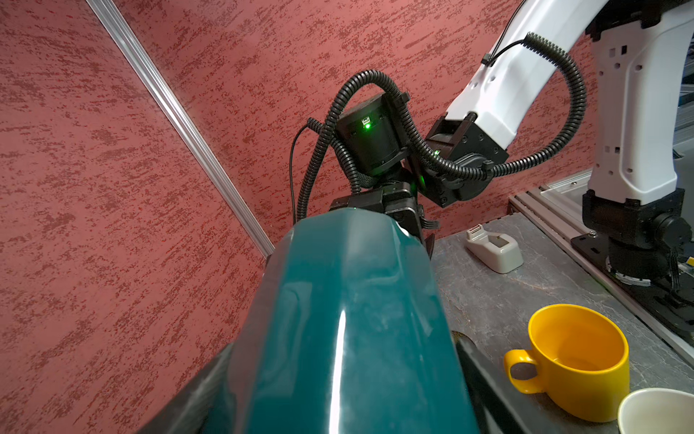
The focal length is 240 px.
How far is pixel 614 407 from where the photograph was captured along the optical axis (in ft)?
0.845

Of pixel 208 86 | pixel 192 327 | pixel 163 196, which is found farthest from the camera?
pixel 208 86

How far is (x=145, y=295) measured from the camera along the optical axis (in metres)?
0.454

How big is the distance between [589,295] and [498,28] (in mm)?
515

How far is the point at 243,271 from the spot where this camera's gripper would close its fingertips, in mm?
685

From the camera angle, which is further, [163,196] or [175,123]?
[175,123]

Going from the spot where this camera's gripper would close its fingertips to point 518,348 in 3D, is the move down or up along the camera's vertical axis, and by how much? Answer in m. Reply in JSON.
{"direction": "down", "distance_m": 0.141}

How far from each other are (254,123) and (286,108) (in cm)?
10.0

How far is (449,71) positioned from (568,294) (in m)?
0.481

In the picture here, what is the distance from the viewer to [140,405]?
396 mm

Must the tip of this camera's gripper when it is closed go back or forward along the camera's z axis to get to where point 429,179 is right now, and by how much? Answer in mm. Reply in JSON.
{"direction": "forward", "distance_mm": 142}

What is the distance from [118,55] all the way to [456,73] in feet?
2.605

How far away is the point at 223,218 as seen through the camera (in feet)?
2.317

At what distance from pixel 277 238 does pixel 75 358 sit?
507 mm

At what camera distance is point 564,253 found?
0.468m

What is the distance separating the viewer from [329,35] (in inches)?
21.97

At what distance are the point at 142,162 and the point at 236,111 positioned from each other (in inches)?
9.66

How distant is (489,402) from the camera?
70 millimetres

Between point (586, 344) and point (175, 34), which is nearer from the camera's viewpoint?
point (586, 344)

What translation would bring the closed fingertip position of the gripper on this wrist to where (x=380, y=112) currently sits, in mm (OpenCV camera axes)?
(32, -135, 120)

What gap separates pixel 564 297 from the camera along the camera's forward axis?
402mm

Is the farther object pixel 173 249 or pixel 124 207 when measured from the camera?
pixel 173 249

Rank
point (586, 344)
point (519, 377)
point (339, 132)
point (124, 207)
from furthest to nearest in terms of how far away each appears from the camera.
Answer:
point (124, 207) > point (519, 377) > point (586, 344) > point (339, 132)

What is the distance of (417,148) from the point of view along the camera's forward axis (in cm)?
22.4

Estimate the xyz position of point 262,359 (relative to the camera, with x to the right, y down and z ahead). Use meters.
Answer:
(-0.021, 0.034, 0.062)

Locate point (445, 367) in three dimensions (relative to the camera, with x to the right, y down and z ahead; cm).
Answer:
(2.7, 3.7, 6.4)

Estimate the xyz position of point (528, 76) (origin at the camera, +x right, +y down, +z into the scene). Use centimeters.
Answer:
(17.0, -11.9, 22.3)
